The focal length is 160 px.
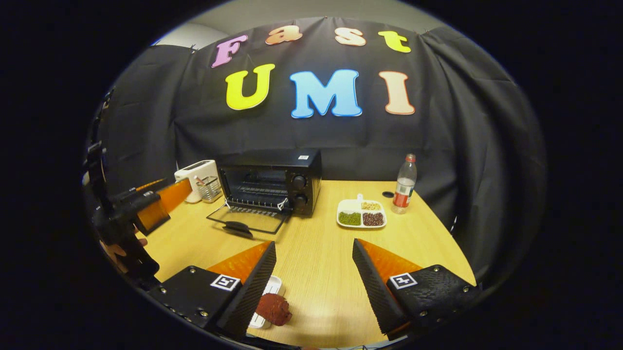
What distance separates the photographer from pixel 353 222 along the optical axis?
0.41 metres

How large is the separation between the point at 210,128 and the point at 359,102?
2.728 ft

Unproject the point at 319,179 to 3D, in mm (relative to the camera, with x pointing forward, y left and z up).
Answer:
(567, -22, -2)

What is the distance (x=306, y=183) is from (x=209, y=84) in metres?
0.96

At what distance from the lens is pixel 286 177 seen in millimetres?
419

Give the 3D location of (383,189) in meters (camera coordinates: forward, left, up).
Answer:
(0.630, -0.303, -0.055)

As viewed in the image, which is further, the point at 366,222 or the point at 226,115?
the point at 226,115

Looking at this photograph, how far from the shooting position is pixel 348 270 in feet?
0.88

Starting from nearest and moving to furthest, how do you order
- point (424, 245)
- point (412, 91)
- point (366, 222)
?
1. point (424, 245)
2. point (366, 222)
3. point (412, 91)

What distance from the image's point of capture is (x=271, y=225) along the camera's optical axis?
407 mm

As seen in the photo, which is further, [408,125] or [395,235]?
[408,125]

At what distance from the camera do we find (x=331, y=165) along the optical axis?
0.76 m

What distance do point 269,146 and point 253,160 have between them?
12.35 inches

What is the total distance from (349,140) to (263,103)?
0.48 metres

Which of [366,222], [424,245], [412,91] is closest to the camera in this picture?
[424,245]

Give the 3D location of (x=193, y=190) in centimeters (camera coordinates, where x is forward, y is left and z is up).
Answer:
(50.9, 49.0, -5.7)

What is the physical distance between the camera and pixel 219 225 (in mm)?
410

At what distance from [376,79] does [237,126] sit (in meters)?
0.77

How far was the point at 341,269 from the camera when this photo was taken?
27.3 cm

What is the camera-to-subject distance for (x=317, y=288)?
0.23 meters

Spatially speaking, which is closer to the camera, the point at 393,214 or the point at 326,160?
the point at 393,214

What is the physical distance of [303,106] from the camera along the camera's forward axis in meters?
0.67

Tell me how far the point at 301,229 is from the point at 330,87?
69.1cm
